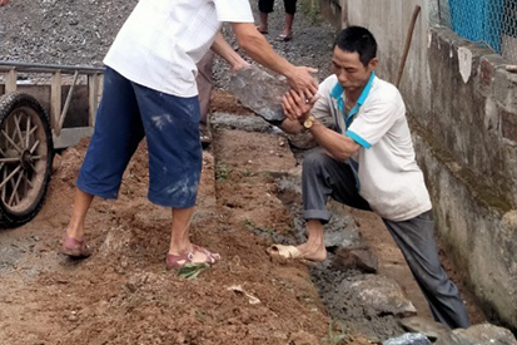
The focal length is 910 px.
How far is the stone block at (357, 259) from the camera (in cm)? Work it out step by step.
Endpoints: (332, 256), (378, 260)
Real size ≈ 26.7 cm
Apparent size = sqrt((378 - 332)^2 + (260 - 256)^2) = 46 px
Depth = focal length * real size / apparent size = 910 * 26.7 / 46 = 528.2 cm
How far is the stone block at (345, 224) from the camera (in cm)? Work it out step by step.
Endpoints: (332, 202), (332, 251)
Real size ≈ 32.7 cm
Apparent size = 251 - 202 = 49 px
Depth = focal length * real size / apparent size = 910 * 32.7 / 49 = 607.3 cm
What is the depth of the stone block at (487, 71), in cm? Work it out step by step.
Endpoints: (487, 58), (480, 88)
Real size ≈ 16.1 cm
Apparent size = sqrt((487 - 480)^2 + (88 - 58)^2) = 31 px
Depth = focal length * real size / apparent size = 910 * 16.1 / 31 = 472.6 cm
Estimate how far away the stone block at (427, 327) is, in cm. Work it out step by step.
Endpoints: (400, 319), (448, 333)
Real size ≈ 24.8 cm
Apparent size = sqrt((448 - 400)^2 + (333 - 319)^2) = 50 px
Depth = focal length * real size / apparent size = 910 * 24.8 / 50 = 451.4 cm
